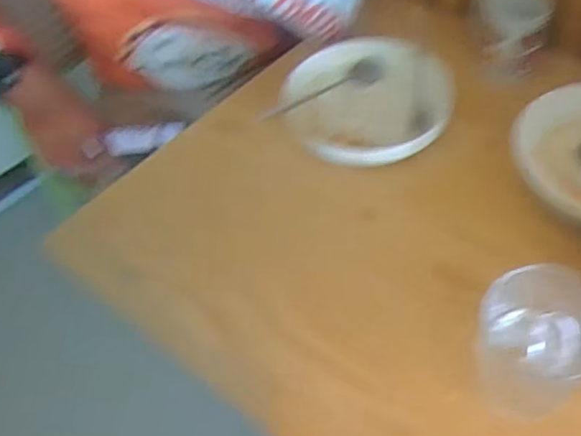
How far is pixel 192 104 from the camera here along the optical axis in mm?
913

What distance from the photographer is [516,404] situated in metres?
0.447

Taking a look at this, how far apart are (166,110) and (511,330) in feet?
2.324

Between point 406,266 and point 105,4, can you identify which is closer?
point 406,266

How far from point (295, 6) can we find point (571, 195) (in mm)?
418

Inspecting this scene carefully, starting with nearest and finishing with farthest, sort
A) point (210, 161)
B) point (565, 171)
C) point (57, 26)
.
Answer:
1. point (565, 171)
2. point (210, 161)
3. point (57, 26)

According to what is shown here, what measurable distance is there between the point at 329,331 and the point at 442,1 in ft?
1.763

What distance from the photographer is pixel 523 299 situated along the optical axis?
1.376ft

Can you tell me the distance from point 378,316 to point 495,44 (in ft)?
1.204

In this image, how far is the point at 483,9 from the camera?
632 mm

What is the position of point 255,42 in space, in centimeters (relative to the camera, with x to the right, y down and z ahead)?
(-5.1, -28.4, 90.1)

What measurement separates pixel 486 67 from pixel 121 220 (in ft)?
1.490

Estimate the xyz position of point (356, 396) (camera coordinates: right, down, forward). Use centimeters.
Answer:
(6.1, 15.9, 49.3)

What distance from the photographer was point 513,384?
45.6cm

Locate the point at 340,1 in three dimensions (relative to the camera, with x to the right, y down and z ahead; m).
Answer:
(0.066, -0.280, 0.699)

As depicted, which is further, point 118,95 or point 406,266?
point 118,95

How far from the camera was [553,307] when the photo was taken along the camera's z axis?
40.6 cm

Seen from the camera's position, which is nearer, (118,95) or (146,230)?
(146,230)

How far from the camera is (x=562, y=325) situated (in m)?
0.403

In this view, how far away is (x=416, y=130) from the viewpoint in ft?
2.003

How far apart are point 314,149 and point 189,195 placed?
16.8 centimetres

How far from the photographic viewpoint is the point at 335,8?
2.310 feet

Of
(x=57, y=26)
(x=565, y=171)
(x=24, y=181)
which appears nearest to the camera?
(x=565, y=171)
